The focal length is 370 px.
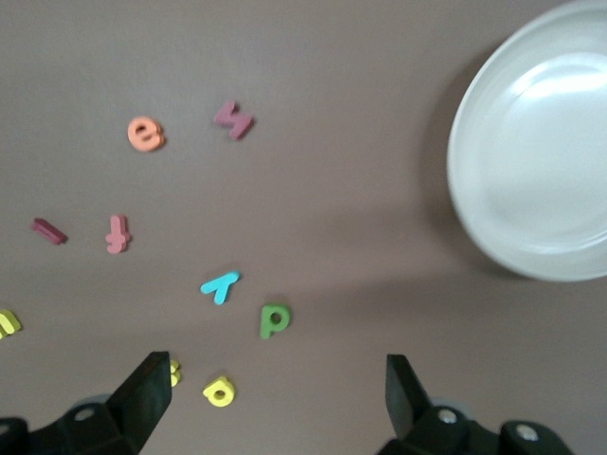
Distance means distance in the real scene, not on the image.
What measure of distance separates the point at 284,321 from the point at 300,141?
0.156m

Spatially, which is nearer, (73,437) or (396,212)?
(73,437)

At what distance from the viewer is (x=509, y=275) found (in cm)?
31.3

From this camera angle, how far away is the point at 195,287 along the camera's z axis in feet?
1.081

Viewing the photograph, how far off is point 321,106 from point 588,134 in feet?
0.684

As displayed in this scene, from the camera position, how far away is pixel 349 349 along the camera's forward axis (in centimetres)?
33.5

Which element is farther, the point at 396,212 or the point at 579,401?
the point at 579,401

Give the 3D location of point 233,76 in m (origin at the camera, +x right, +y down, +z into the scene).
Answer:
(-0.057, -0.121, 0.290)

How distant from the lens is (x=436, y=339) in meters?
0.329

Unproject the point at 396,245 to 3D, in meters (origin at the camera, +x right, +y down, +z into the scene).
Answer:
(0.077, 0.014, 0.312)

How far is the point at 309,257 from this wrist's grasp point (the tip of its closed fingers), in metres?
0.159

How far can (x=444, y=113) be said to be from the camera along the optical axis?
28.8cm

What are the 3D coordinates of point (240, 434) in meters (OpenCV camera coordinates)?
(-0.065, 0.203, 0.360)

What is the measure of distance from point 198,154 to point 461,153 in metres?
0.209

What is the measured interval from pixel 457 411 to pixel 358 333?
229 mm

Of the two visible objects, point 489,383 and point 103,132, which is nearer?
point 103,132

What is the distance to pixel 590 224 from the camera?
11.64 inches

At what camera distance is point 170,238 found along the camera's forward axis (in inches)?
12.62

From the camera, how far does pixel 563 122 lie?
28.1 centimetres

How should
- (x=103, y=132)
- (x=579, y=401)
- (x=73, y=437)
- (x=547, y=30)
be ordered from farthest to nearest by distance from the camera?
(x=579, y=401) → (x=103, y=132) → (x=547, y=30) → (x=73, y=437)

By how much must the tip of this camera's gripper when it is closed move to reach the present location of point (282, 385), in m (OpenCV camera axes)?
(-0.012, 0.088, 0.182)

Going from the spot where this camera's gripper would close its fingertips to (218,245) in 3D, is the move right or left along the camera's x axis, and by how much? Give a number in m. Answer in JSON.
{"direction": "left", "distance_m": 0.065}

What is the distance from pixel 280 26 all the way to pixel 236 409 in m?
0.342

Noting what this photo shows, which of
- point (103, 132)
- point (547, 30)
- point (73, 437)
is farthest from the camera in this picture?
point (103, 132)

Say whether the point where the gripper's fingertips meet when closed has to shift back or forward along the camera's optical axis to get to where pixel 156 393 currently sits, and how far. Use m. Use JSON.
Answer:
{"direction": "back", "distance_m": 0.028}

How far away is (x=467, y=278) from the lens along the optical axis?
0.315m

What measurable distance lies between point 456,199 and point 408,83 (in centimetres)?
9.7
